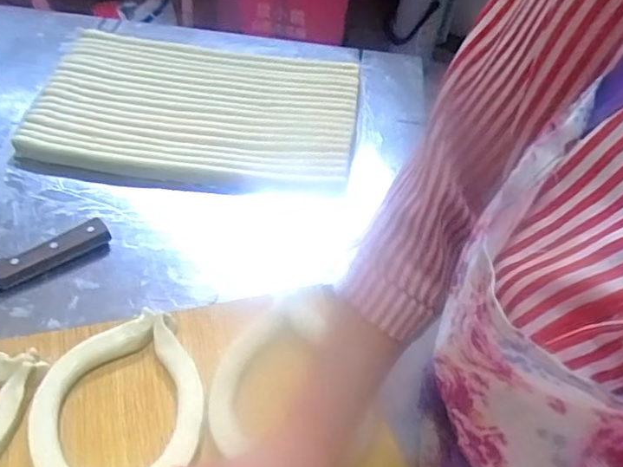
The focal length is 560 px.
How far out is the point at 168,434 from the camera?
470mm

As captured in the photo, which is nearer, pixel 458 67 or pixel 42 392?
pixel 458 67

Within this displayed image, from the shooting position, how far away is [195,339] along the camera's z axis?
53.0cm

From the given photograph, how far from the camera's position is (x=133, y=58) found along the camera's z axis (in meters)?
0.82

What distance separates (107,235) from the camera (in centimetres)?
59.4

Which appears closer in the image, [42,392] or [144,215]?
[42,392]

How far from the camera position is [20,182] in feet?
2.17

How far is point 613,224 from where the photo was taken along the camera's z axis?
197 mm

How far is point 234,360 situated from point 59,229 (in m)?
0.27

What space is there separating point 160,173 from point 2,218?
0.607ft

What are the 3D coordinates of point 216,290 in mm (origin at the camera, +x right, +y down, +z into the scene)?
(-99, 59, 575)

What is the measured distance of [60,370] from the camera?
46.7 centimetres

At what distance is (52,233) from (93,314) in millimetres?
129

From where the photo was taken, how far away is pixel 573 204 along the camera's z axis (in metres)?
0.21

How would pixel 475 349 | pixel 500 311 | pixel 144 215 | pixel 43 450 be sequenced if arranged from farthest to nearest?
1. pixel 144 215
2. pixel 43 450
3. pixel 475 349
4. pixel 500 311

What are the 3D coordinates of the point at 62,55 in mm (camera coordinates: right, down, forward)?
(-377, -270, 843)

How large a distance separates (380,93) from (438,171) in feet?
1.71

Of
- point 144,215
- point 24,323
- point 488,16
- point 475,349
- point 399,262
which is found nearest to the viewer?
point 475,349

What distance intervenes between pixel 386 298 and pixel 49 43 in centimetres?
76.4

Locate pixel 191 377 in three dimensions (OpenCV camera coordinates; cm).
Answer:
(-10.4, 12.5, 48.0)

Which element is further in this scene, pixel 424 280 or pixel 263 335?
pixel 263 335

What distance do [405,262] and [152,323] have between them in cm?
26.3

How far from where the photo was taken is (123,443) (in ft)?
1.51
